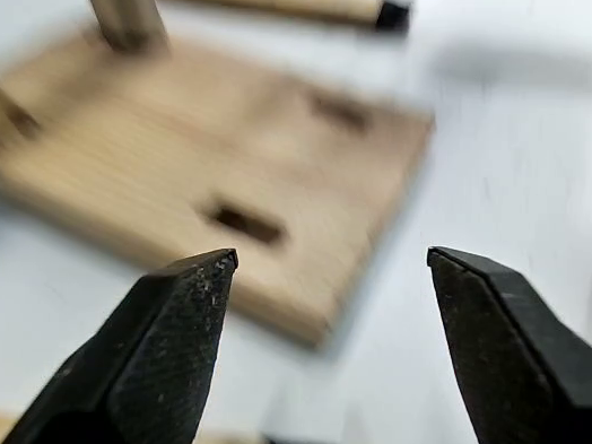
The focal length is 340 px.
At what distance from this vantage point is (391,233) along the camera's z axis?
0.17m

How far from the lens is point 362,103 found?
196mm

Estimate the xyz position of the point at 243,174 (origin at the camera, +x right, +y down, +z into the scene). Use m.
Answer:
(-0.024, -0.022, 0.163)

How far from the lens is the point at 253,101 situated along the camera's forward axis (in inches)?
7.62

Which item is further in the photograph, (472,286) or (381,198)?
(381,198)

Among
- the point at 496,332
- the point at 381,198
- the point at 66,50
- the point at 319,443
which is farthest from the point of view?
the point at 66,50

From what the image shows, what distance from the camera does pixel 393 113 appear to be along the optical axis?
0.19m

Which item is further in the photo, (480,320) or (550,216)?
(550,216)

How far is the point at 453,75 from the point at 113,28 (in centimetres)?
21.9

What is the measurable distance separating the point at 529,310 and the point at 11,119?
0.718ft

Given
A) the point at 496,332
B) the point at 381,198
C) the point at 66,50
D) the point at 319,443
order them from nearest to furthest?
the point at 496,332
the point at 319,443
the point at 381,198
the point at 66,50

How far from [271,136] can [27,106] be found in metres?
0.12

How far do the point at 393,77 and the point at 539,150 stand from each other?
0.10m

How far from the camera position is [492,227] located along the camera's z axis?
6.54 inches

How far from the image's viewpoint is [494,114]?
0.21 meters

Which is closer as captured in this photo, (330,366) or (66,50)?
(330,366)

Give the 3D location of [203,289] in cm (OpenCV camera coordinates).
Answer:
(-2.1, 1.6, 8.1)

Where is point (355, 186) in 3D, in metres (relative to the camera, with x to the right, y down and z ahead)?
(0.028, -0.016, 0.159)

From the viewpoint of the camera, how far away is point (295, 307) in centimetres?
12.6

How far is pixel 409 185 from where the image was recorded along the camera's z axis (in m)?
0.18

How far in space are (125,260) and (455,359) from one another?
0.446ft

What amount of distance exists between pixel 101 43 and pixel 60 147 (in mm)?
87

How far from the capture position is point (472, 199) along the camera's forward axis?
0.579 feet
